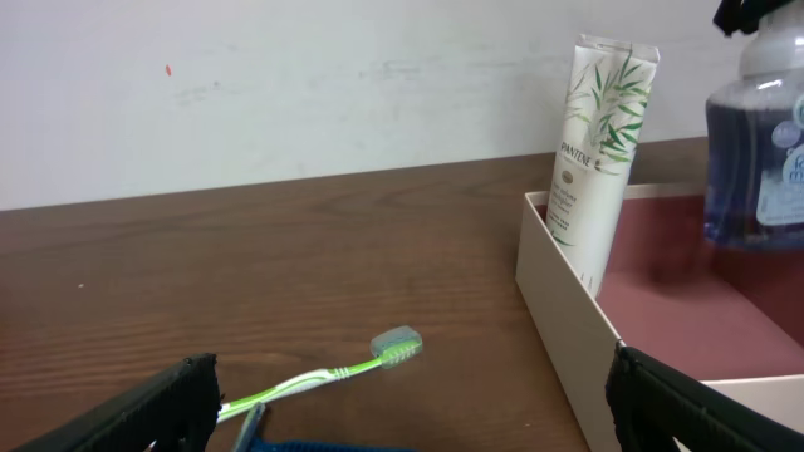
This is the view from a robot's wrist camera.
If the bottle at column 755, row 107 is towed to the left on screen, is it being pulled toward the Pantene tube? yes
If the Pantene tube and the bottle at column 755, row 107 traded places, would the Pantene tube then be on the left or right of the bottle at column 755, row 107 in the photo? right
